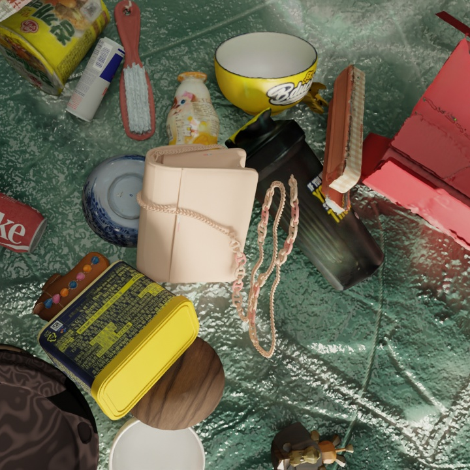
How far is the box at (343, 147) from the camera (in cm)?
67.0
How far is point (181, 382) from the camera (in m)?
0.646
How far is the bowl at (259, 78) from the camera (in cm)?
69.8
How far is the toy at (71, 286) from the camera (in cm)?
65.1
